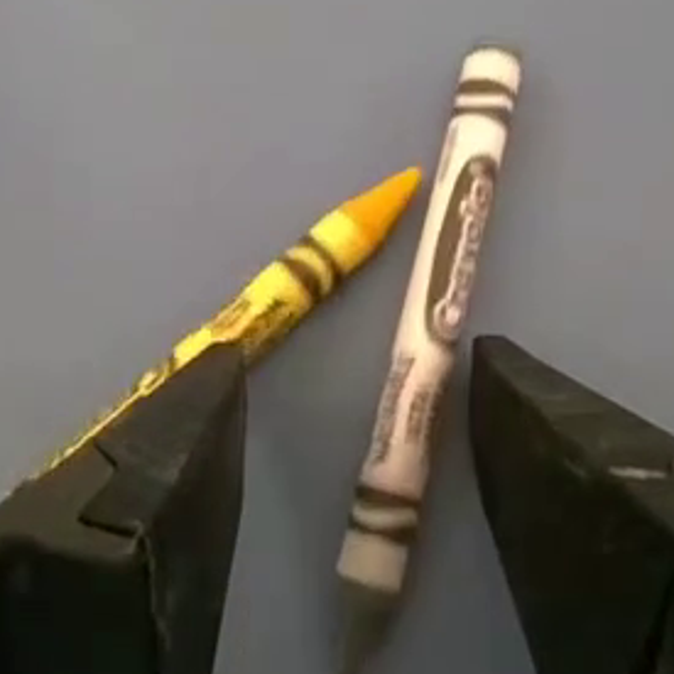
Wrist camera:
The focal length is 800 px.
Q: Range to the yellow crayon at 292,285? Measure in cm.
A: 11.2 cm
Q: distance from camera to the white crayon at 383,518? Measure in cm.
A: 10.0 cm
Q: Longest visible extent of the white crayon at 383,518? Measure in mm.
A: 80 mm
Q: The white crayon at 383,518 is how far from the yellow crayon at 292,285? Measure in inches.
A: 1.3 in
